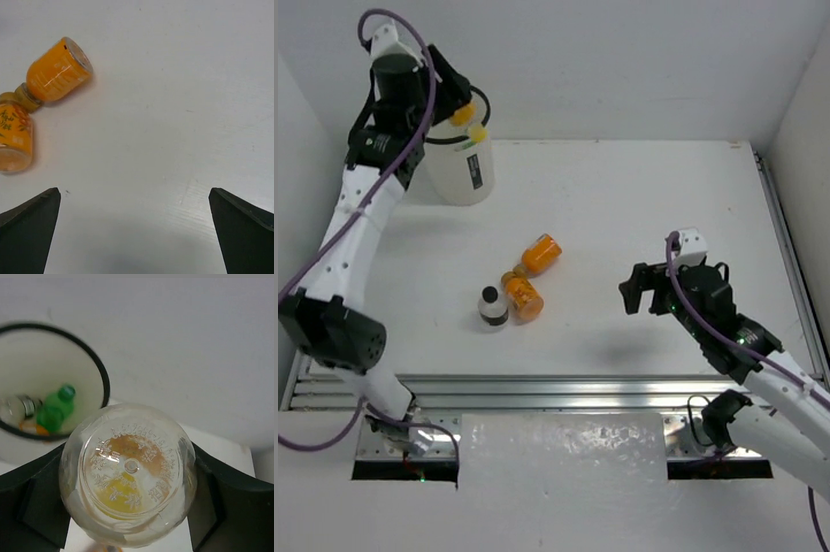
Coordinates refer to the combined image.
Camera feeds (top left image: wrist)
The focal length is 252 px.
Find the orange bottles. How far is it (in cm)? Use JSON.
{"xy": [7, 137], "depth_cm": 32.3}
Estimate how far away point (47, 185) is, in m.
0.363
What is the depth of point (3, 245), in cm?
8.8
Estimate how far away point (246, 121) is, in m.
0.334
